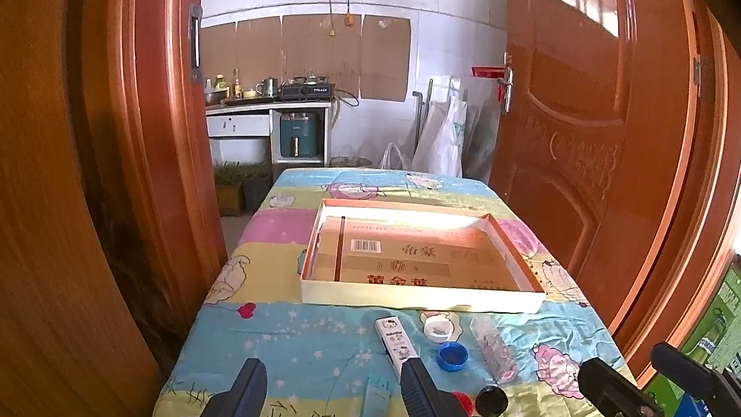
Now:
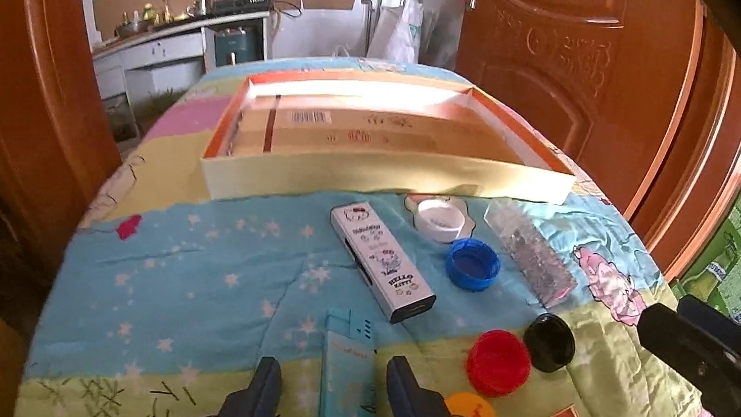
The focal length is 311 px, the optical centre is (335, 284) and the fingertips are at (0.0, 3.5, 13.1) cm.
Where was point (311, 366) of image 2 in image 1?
[357, 401]
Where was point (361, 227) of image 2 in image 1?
[391, 332]
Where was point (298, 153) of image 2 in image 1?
[359, 283]
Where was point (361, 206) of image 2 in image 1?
[392, 319]
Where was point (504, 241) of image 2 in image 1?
[479, 342]
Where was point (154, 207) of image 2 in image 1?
[263, 300]
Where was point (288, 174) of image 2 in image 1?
[352, 294]
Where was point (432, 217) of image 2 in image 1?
[434, 327]
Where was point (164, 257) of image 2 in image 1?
[275, 334]
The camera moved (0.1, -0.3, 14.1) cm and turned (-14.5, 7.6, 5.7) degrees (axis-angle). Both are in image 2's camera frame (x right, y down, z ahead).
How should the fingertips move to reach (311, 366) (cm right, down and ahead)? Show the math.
In image 1: (357, 401)
Lens distortion: too large to triangulate
Depth by eye ≈ 13.0 cm
Right of the camera = (x - centre x) · depth / focal length = (311 - 335) · 13.0 / 311 = -1.0 cm
Down from the camera = (y - centre y) · depth / focal length = (366 - 284) · 13.0 / 311 = 3.4 cm
Offset = (right, down, depth) - fingertips = (-1.0, 3.4, 13.0) - (0.0, 3.5, 13.1) = (-1.0, -0.1, -0.1) cm
Between the fingers? yes
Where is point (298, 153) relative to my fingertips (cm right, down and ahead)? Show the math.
In image 1: (359, 283)
Lens distortion: too large to triangulate
Depth by eye ≈ 17.7 cm
Right of the camera ≈ -2.3 cm
Down from the camera ≈ -8.0 cm
Offset = (right, down, depth) - fingertips = (-2.3, -8.0, 17.7) - (0.0, 3.5, 13.1) = (-2.3, -11.5, 4.6) cm
Between the fingers? no
